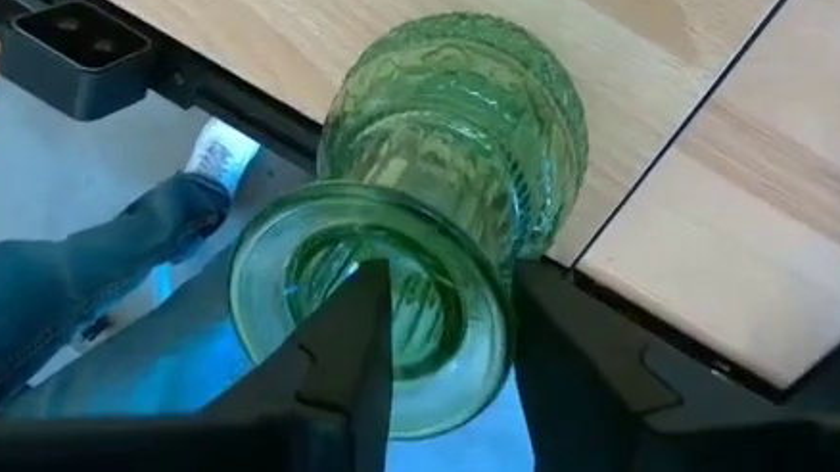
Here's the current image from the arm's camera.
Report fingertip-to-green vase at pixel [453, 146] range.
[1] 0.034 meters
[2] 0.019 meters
1
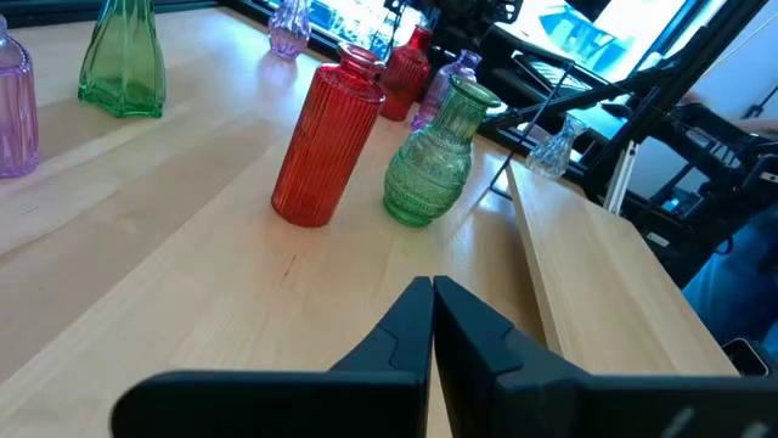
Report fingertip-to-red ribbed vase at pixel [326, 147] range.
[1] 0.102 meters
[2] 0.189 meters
2
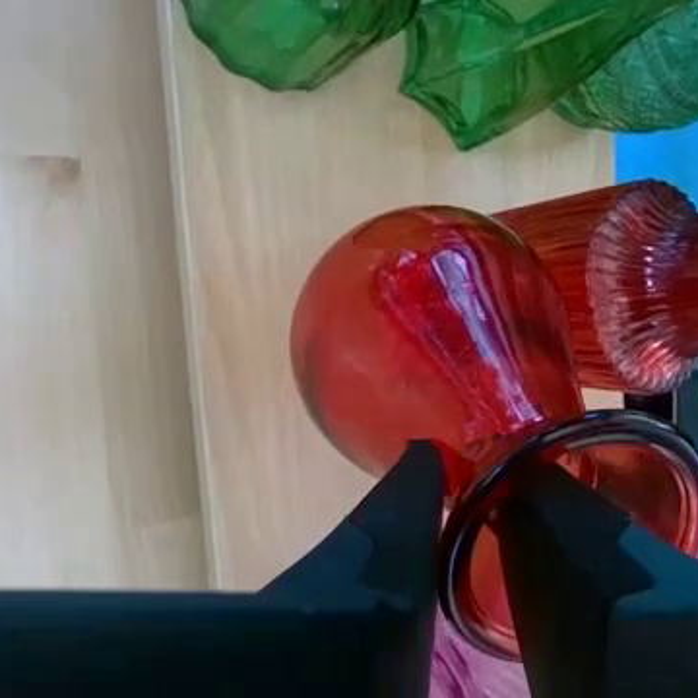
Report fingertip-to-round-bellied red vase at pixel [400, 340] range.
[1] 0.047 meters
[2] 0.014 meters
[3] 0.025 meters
3
